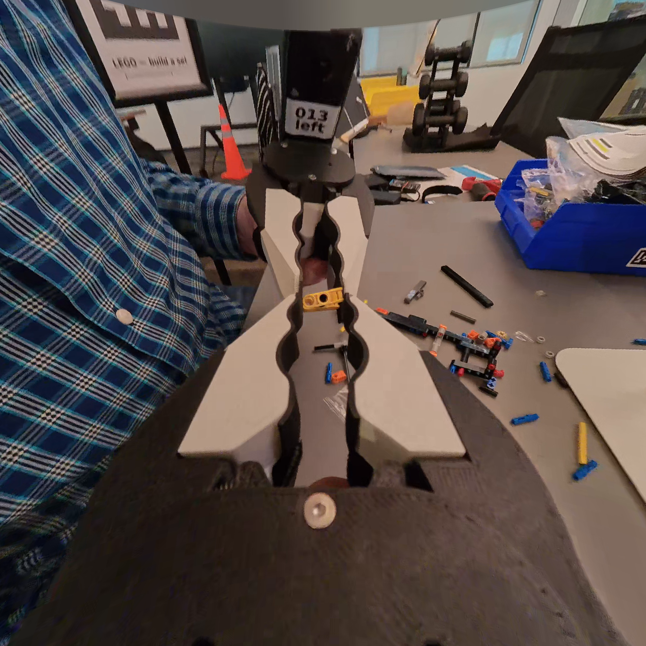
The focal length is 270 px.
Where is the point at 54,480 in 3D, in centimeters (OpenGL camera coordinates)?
(-14.1, -8.3, -14.3)

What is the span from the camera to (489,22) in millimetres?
3549

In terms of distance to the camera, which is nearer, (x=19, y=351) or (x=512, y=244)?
(x=19, y=351)

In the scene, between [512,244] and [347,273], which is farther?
[512,244]

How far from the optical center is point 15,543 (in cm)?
15.2

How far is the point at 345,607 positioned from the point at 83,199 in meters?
0.226

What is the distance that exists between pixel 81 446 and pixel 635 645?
32.9cm

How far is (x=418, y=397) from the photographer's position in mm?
77

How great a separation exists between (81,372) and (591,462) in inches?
14.29

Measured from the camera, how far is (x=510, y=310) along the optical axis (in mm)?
353

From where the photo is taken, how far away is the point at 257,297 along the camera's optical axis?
409mm

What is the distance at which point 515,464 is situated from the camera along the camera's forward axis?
61 mm

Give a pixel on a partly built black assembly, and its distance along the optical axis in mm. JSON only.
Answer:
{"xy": [465, 346], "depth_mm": 302}

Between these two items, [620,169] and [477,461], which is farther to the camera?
[620,169]

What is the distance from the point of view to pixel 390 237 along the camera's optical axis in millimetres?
520

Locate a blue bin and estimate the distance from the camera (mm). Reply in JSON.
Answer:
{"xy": [576, 238], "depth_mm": 363}

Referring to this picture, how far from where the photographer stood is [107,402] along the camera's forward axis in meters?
0.164

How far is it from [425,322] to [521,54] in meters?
5.636

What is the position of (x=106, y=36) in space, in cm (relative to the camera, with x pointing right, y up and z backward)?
(-37.5, 49.7, -46.9)
